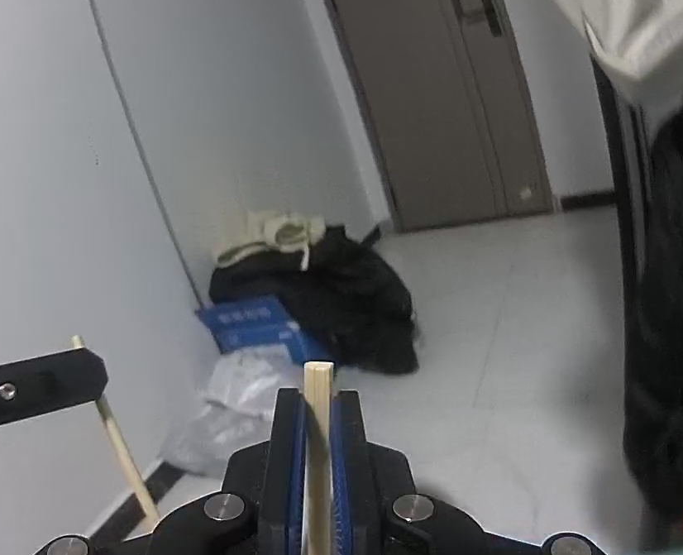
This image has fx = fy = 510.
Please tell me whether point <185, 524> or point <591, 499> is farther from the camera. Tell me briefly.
That's point <591, 499>.
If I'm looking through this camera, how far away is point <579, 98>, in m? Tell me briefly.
2.07 m.
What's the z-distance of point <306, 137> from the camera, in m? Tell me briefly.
Close to 2.16 m.
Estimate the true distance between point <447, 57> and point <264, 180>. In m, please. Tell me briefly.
1.12 m or so.
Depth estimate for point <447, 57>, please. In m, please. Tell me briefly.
Maybe 2.24 m.
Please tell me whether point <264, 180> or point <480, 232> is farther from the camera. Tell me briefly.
Point <480, 232>, I'd say.
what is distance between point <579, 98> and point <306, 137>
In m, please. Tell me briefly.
I get 1.27 m.
